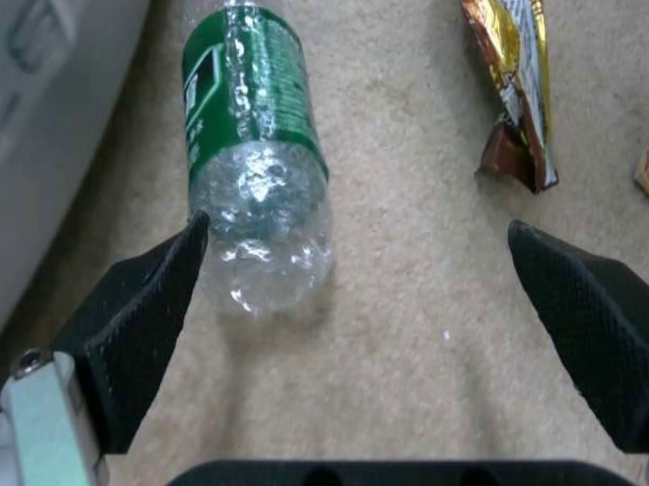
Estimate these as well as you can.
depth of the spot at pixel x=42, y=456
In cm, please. roughly 5.8 cm
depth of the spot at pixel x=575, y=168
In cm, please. roughly 21.4 cm
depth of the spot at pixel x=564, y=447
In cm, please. roughly 17.7 cm
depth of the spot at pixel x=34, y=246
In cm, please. roughly 15.3 cm
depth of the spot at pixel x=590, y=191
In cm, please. roughly 20.9 cm
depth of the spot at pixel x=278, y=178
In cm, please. roughly 15.2 cm
